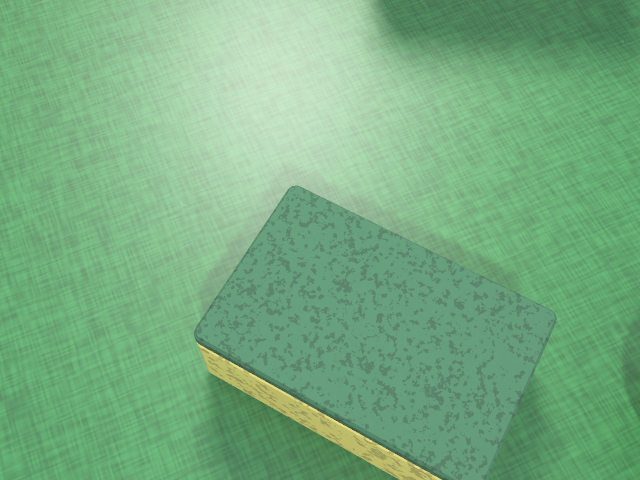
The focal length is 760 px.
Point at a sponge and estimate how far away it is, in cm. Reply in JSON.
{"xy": [375, 341], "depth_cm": 25.9}
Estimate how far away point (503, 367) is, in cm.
25.5
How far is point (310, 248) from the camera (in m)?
0.274
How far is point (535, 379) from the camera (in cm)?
29.5
